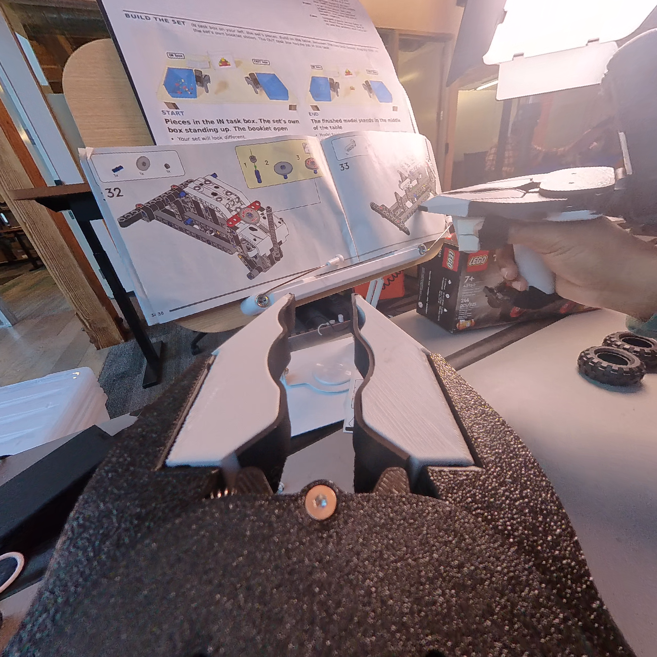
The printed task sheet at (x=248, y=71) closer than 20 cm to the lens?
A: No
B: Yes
A

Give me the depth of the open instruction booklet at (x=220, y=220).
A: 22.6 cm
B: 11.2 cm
A

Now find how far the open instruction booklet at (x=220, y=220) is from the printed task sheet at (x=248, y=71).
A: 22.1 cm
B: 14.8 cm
B

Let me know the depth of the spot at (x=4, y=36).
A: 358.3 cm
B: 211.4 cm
B

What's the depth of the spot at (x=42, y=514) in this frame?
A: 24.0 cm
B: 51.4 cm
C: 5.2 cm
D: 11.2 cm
A

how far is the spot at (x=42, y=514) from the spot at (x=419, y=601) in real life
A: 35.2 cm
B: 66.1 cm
A

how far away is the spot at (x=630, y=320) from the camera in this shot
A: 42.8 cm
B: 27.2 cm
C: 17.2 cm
B

